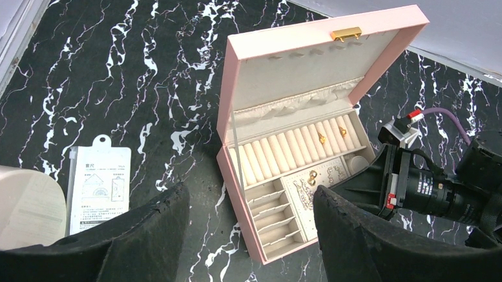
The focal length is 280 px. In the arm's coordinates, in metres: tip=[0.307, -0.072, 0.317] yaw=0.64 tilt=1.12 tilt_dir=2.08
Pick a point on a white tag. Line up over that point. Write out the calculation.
White tag: at (99, 190)
Where the gripper would land: (202, 211)
Gap right in the image ≈ -0.150 m
Gap up in the image ≈ 0.028 m
Image right, in the arm's axes = (cos(yaw), sin(yaw)) = (cos(0.64), sin(0.64)) = (0.802, 0.597)
Image up, in the arm's axes = (-sin(yaw), cos(yaw)) = (-0.597, 0.802)
Move = gap right * image right + gap up * image up = -0.150 * (0.802, 0.597) + 0.028 * (-0.597, 0.802) = (-0.137, -0.067) m
New position = tip + move = (0.307, -0.072) + (-0.137, -0.067) = (0.170, -0.139) m
Length of the move = sqrt((-0.137)^2 + (-0.067)^2) = 0.153 m
Lined up before the move (within 0.02 m)? 0.153 >= 0.02, so no
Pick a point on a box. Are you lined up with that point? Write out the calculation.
Box: at (304, 68)
Where the gripper would land: (202, 211)
Gap right in the image ≈ 0.097 m
Gap up in the image ≈ 0.160 m
Image right, in the arm's axes = (cos(yaw), sin(yaw)) = (cos(0.64), sin(0.64)) = (0.802, 0.597)
Image up, in the arm's axes = (-sin(yaw), cos(yaw)) = (-0.597, 0.802)
Move = gap right * image right + gap up * image up = 0.097 * (0.802, 0.597) + 0.160 * (-0.597, 0.802) = (-0.018, 0.186) m
New position = tip + move = (0.307, -0.072) + (-0.018, 0.186) = (0.289, 0.114) m
Length of the move = sqrt((-0.018)^2 + 0.186^2) = 0.187 m
Lined up (within 0.02 m)? 0.187 >= 0.02, so no
